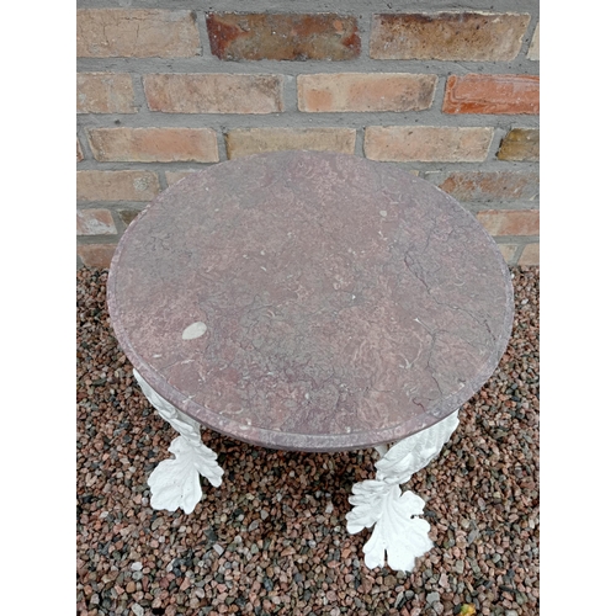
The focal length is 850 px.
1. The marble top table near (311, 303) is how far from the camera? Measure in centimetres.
98.6 centimetres.
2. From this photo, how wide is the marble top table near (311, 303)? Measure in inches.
18.3 inches.
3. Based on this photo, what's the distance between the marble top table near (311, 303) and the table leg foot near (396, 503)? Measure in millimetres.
340 millimetres.
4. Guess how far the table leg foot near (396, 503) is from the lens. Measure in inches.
45.5 inches.
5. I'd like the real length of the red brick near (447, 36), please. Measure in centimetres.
21.1 centimetres.
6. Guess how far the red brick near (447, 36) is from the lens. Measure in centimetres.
117.0 centimetres.
